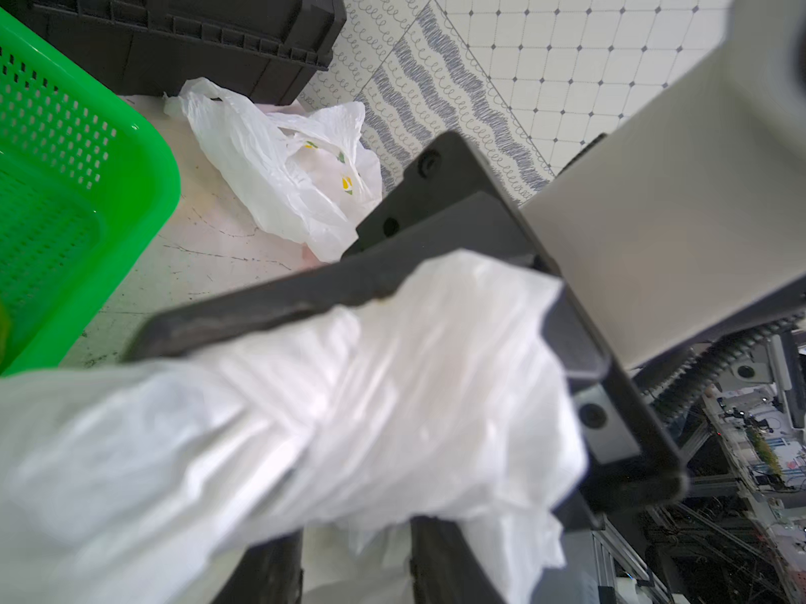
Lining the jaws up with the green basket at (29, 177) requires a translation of 28.4 cm left and 4.0 cm up.
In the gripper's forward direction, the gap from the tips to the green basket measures 24.3 cm.
